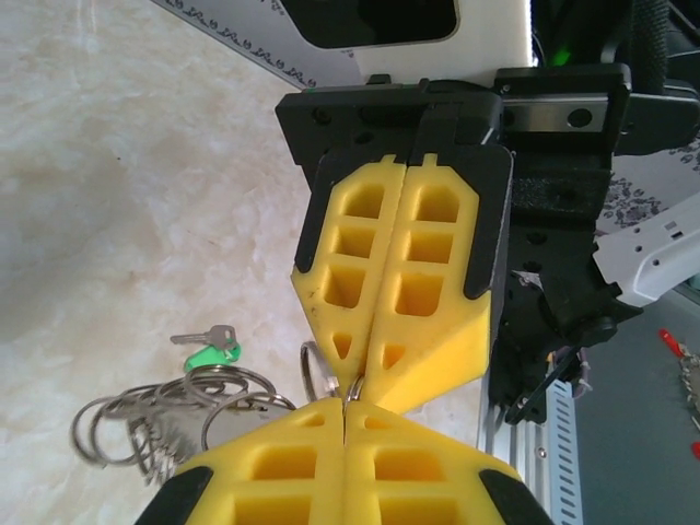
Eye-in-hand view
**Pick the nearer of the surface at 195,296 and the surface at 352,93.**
The surface at 352,93

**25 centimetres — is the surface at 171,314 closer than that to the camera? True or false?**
False

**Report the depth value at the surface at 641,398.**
56.3 centimetres

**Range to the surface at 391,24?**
10.4 centimetres

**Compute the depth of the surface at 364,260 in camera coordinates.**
10.7 centimetres

